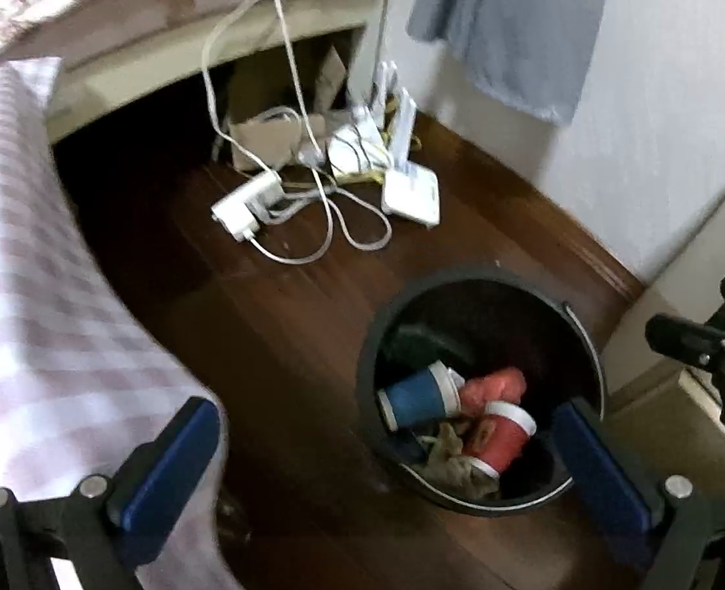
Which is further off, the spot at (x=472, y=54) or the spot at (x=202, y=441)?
The spot at (x=472, y=54).

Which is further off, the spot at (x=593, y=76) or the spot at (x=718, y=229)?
The spot at (x=593, y=76).

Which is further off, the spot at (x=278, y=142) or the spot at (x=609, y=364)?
The spot at (x=278, y=142).

